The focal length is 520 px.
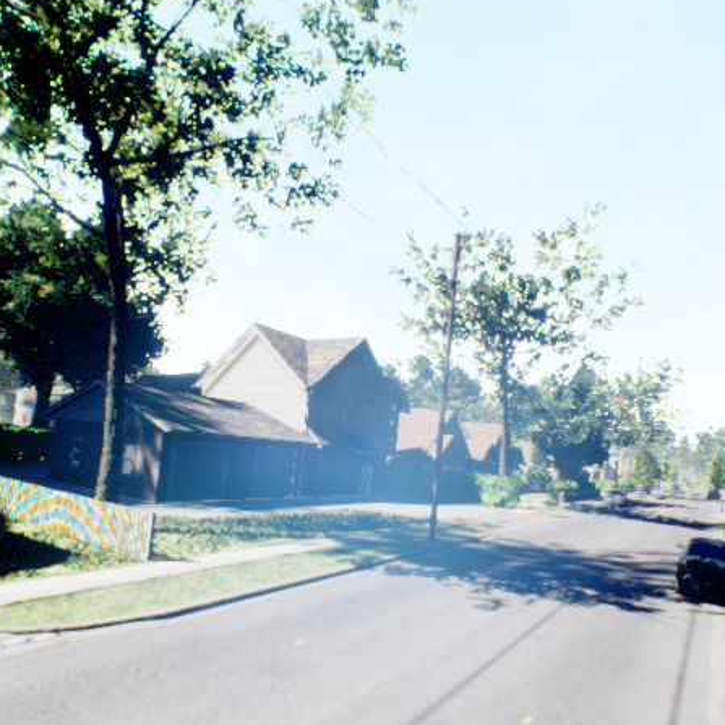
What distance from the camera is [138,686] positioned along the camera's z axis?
649 centimetres

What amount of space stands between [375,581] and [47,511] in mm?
10531

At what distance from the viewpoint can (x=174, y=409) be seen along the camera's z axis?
26967mm

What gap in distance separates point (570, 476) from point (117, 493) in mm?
58257

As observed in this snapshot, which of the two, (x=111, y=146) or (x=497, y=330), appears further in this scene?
(x=497, y=330)

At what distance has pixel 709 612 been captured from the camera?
12.8 meters

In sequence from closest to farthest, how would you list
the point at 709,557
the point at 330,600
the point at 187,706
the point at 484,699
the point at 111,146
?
the point at 187,706 < the point at 484,699 < the point at 330,600 < the point at 709,557 < the point at 111,146

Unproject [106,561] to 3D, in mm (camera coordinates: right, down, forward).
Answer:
(-6439, 5087, 12693)

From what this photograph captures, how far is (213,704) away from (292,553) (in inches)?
352

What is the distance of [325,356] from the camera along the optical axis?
1450 inches

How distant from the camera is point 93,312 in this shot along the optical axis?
53.2 meters

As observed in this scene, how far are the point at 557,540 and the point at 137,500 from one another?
19.7m

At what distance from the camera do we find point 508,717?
644 cm

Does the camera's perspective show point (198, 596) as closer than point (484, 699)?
No

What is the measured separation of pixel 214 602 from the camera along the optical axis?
10.1 metres

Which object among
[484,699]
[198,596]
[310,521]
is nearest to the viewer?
[484,699]

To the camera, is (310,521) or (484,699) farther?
(310,521)

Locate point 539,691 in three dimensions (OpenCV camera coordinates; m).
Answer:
(2.69, 5.04, 7.29)

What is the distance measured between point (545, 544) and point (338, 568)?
1206 cm

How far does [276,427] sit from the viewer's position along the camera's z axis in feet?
104

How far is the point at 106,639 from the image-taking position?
7.91 m

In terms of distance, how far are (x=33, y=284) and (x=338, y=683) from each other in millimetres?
54123

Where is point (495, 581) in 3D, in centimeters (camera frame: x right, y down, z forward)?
(380, 631, 1408)
